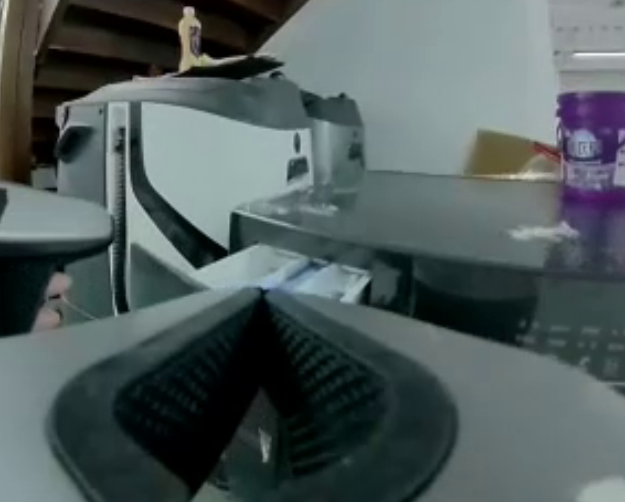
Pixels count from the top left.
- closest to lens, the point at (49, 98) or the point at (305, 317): point at (305, 317)
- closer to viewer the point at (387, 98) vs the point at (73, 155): point at (73, 155)
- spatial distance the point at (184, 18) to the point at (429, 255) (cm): 89.6
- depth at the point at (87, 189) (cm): 71.5
